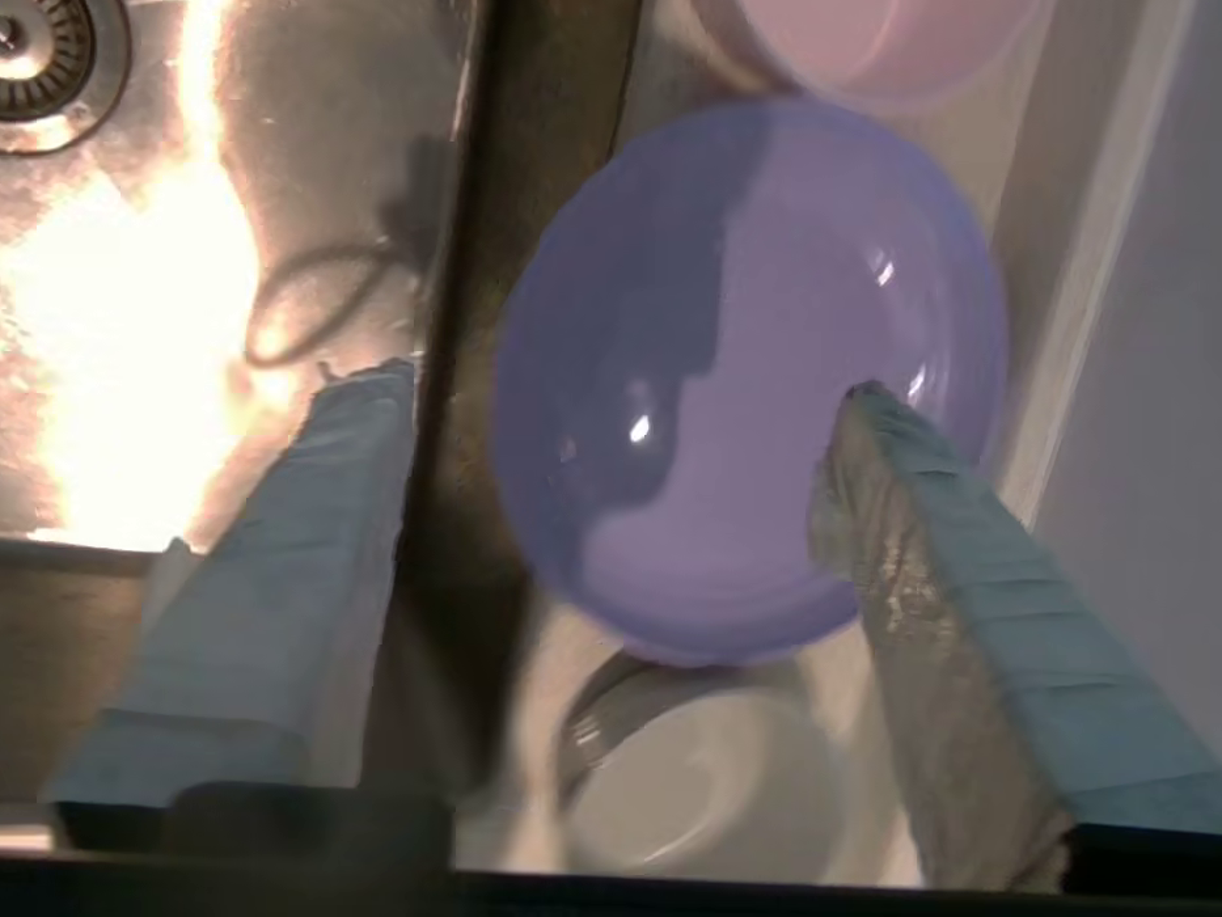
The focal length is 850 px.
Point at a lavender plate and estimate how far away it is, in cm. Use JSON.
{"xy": [751, 366], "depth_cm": 32.9}
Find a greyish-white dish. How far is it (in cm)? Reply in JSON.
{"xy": [697, 787], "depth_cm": 37.3}
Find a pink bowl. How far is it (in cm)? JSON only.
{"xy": [867, 25], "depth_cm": 31.2}
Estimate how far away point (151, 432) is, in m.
0.502
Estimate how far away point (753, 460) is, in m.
0.336
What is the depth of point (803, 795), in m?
0.358
